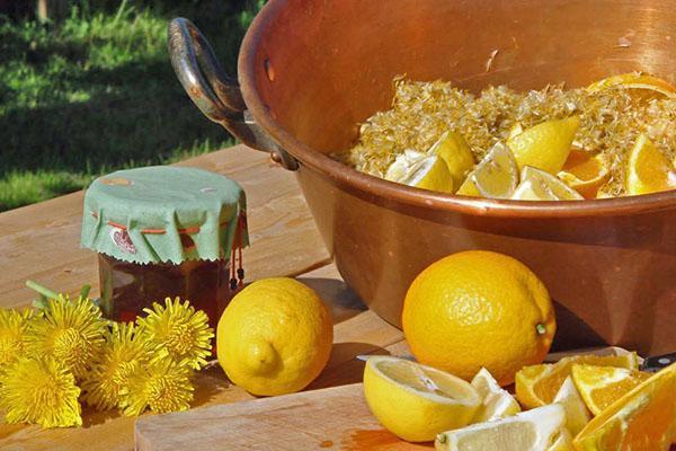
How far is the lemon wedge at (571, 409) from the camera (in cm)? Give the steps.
Opposite edges: (560, 386), (584, 427)
Real size ~ 2.5 cm
Size in pixels = sqrt((584 - 560)**2 + (427 - 386)**2) = 48 px
Focal length ~ 2010 px
Depth = focal length * real size / size in pixels = 2010 * 2.5 / 48 = 104.7 cm
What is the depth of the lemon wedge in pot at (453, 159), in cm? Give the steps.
Opposite edges: (439, 138), (466, 177)
Real size ~ 2.8 cm
Size in pixels = sqrt((466 - 439)**2 + (177 - 138)**2) = 47 px
Depth = focal length * real size / size in pixels = 2010 * 2.8 / 47 = 119.7 cm
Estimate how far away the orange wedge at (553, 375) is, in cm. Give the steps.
Opposite edges: (514, 391), (640, 360)
Real size ~ 6.9 cm
Size in pixels = sqrt((640 - 514)**2 + (391 - 360)**2) = 130 px
Depth = focal length * real size / size in pixels = 2010 * 6.9 / 130 = 106.7 cm
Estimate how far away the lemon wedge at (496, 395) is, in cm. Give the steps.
Opposite edges: (484, 368), (484, 422)
Real size ~ 2.9 cm
Size in pixels = 422 - 368 = 54 px
Depth = focal length * real size / size in pixels = 2010 * 2.9 / 54 = 107.9 cm
